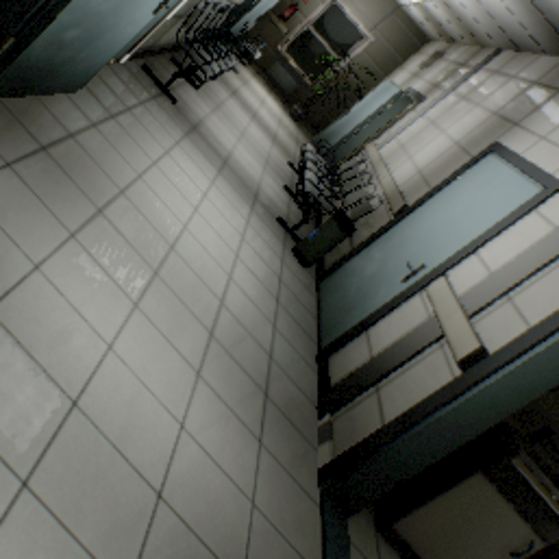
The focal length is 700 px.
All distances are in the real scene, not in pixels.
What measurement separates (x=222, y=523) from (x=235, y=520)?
0.37ft

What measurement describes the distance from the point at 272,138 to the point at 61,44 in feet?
25.0

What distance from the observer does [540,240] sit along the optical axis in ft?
15.3

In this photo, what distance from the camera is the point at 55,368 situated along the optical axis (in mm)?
2773

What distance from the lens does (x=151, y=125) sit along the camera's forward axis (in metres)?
6.03

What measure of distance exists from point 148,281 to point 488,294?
2.10 m

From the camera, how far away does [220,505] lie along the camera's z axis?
3.21 m

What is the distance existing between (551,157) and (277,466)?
3331 mm

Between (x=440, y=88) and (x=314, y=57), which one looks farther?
(x=314, y=57)

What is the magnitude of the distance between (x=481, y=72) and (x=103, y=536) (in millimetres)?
8555

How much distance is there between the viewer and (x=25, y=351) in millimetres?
2674

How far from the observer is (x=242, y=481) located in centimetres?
351

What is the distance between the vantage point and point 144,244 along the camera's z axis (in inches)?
168

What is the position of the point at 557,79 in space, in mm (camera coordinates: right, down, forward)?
(2669, -1995, 7007)

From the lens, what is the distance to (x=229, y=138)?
8.44 m

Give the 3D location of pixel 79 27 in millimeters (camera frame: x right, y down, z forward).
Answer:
(-1143, -1443, 3700)

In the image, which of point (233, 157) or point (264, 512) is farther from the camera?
point (233, 157)

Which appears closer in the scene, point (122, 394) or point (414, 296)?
point (122, 394)

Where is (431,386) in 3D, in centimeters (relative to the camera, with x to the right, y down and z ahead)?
(83, 57, 426)

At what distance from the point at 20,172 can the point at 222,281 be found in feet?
6.16

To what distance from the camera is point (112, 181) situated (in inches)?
176

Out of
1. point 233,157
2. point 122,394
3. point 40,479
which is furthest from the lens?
point 233,157

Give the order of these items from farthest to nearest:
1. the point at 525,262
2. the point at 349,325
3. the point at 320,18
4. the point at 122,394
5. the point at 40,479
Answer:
the point at 320,18, the point at 349,325, the point at 525,262, the point at 122,394, the point at 40,479
